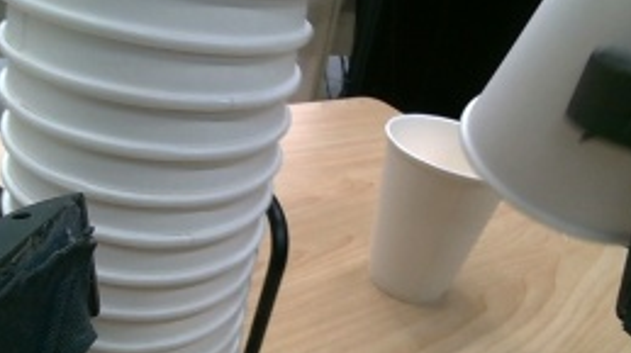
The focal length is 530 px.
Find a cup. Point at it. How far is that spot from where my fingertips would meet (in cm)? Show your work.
Where the fingertips would meet: at (346, 240), depth ≈ 11.4 cm
Cup: at (437, 205), depth ≈ 31.8 cm
Forward = object depth - fingertip depth = 31.8 - 11.4 = 20.4 cm
Right of the fingertips ≈ 7.2 cm
Down from the fingertips ≈ -0.7 cm
Total distance = √(forward² + right² + down²) = √(20.4² + 7.2² + (-0.7)²) = 21.6 cm
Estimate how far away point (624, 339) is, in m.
0.38
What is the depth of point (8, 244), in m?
0.07
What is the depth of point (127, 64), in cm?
12.2
